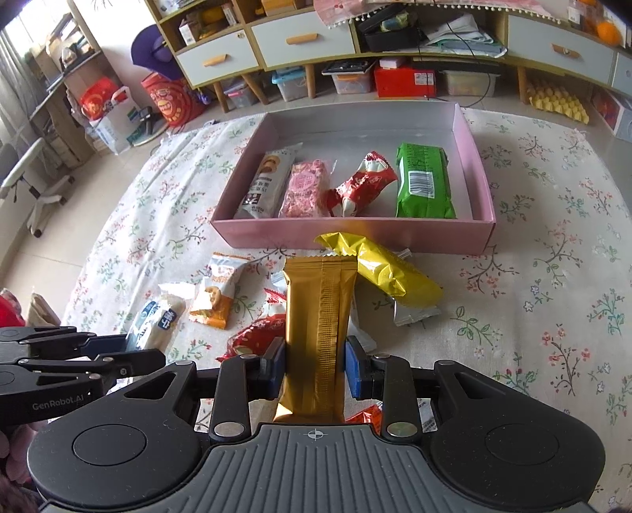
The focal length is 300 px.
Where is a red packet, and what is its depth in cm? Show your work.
Location: (345, 200)
Endpoints: (350, 178), (371, 202)
Apparent size = √((371 − 350)² + (202 − 178)²) = 32 px
Real size ≈ 2.9 cm
Depth = focal length × real size / apparent size = 300 × 2.9 / 32 = 27.2 cm
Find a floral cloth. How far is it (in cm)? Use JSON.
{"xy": [534, 314], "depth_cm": 19.0}
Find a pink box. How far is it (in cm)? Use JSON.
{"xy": [341, 132], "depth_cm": 35.5}
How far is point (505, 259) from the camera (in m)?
0.221
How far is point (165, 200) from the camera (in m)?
0.387
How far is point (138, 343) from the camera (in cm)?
18.6
